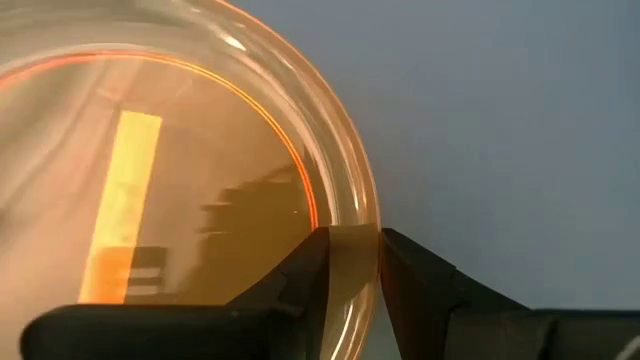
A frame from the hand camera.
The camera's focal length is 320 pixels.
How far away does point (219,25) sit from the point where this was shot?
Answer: It's 11.9 centimeters away.
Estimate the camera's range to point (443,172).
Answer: Maybe 11.1 centimeters.
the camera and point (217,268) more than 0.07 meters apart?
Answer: Yep
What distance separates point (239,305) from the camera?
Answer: The camera is 5.8 centimeters from point (239,305).
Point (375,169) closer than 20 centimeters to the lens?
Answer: Yep
